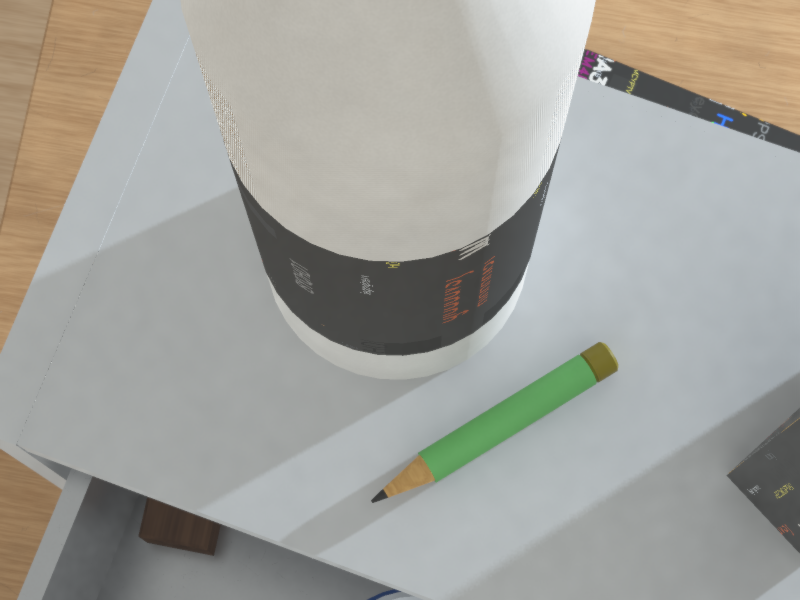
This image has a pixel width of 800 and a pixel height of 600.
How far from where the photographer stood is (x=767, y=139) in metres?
1.189

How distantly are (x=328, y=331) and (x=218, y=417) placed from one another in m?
0.068

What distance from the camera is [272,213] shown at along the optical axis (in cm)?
43.4

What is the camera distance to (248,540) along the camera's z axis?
0.710m

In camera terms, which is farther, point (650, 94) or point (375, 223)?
point (650, 94)

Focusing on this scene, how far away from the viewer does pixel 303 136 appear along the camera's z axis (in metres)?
0.358

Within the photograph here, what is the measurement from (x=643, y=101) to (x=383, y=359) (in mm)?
135

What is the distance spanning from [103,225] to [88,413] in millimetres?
64

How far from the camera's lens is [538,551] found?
573 millimetres

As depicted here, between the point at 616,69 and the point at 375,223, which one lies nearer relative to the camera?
the point at 375,223

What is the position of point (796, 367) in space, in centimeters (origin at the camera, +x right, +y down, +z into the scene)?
(13.1, 2.2, 58.6)

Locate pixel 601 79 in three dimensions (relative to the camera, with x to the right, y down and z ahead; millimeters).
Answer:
(136, -149, 1199)

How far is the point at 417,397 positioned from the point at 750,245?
0.405 ft

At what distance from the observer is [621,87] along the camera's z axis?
3.930 feet

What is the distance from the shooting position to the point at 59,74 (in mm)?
1220

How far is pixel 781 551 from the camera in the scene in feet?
1.877

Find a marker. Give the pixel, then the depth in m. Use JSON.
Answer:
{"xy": [504, 419], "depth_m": 0.571}

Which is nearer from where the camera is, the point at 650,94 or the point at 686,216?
the point at 686,216
